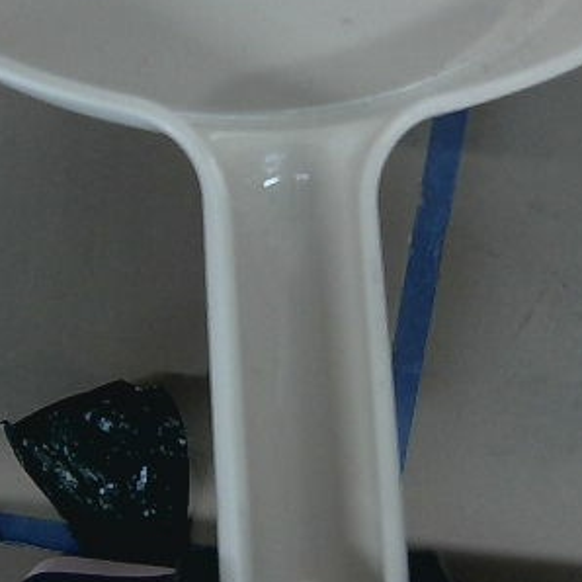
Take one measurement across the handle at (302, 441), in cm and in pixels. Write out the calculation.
Real span ≈ 2.9 cm
Edges: (214, 445), (395, 438)
Span in the image = √((395 − 214)² + (445 − 438)²) = 181 px
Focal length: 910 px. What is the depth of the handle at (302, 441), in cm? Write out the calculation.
Depth = focal length × real span / span in the image = 910 × 2.9 / 181 = 14.6 cm
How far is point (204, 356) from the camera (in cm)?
27.3
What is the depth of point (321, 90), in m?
0.21
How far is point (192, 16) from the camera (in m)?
0.22
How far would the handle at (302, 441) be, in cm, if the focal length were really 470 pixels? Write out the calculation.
Depth = focal length × real span / span in the image = 470 × 2.9 / 181 = 7.5 cm
